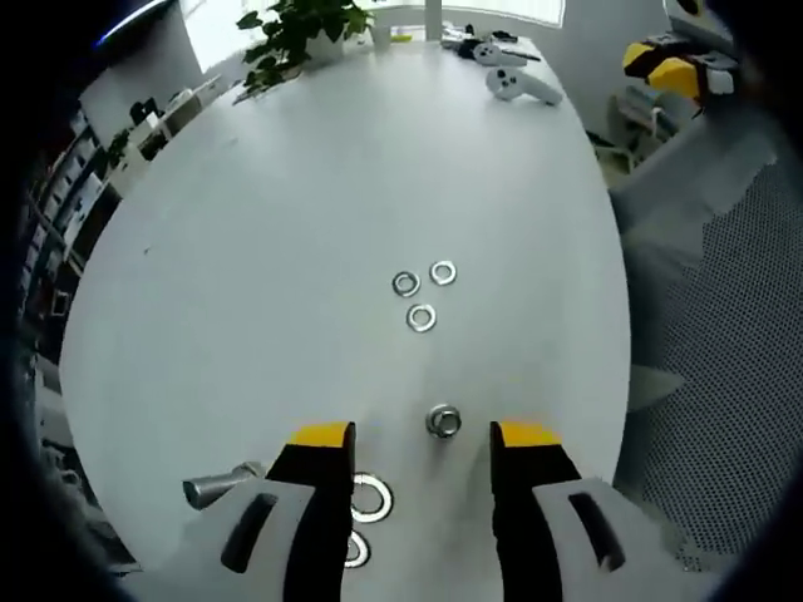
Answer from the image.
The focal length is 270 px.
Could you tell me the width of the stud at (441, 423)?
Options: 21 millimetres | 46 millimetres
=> 21 millimetres
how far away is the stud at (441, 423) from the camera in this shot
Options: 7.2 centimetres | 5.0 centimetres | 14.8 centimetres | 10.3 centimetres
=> 14.8 centimetres
